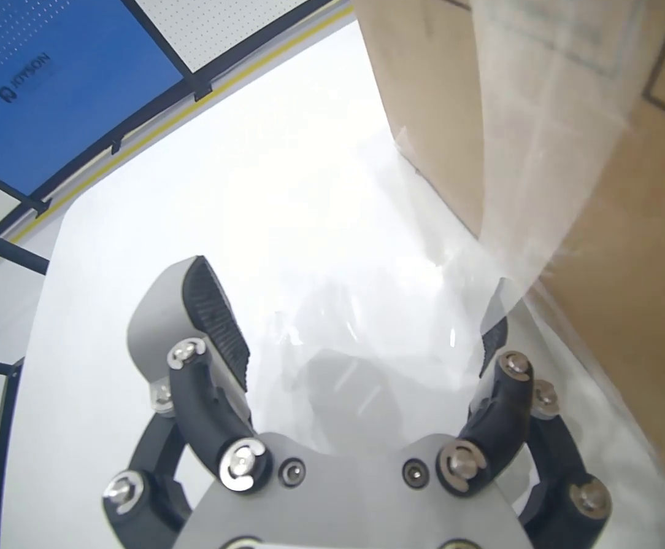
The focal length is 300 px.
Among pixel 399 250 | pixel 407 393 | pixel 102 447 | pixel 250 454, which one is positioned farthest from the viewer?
pixel 102 447

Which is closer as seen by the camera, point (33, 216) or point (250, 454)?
point (250, 454)

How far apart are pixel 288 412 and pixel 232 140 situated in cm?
25.5

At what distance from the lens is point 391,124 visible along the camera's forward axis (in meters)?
0.174

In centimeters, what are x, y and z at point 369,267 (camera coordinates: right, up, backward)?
(2.1, 0.4, -16.6)

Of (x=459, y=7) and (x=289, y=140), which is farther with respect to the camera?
(x=289, y=140)

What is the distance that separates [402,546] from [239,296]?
0.167 m

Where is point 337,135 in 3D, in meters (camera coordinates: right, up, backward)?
(0.004, 0.110, -0.228)

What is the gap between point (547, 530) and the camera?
62 millimetres

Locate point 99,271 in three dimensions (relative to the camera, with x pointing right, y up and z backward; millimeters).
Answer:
(-219, 3, -282)

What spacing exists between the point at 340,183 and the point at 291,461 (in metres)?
0.175

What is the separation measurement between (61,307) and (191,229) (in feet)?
0.515

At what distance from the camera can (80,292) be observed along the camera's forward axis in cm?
28.0

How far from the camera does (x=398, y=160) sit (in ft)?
0.629

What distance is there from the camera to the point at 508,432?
0.065 metres

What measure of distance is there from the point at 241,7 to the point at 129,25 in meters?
0.626

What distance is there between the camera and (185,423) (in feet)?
0.232

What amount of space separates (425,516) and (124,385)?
223 millimetres

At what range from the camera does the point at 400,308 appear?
0.149 metres

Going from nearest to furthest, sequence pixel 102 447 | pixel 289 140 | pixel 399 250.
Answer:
pixel 399 250 < pixel 102 447 < pixel 289 140

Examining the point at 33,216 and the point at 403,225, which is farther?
the point at 33,216

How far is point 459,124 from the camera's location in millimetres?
100

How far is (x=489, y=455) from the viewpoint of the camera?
0.061 m
